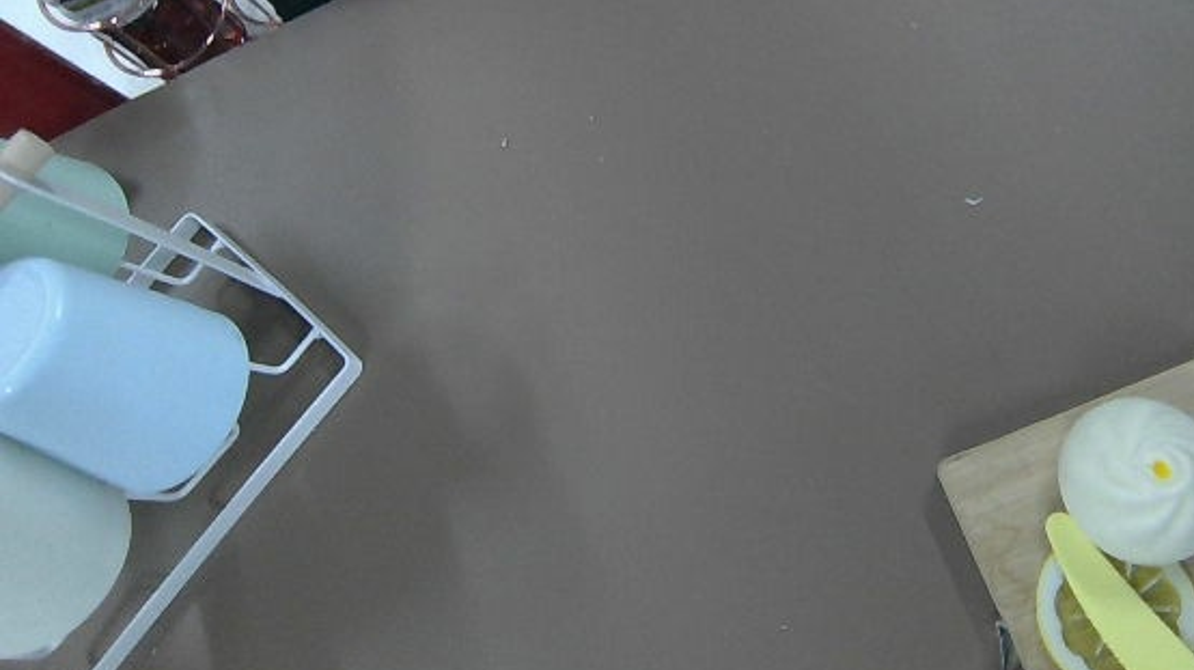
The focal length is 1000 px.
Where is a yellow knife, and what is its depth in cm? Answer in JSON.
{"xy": [1151, 653], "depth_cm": 36.1}
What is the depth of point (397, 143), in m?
0.527
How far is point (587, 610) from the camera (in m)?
0.426
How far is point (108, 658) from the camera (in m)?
0.453
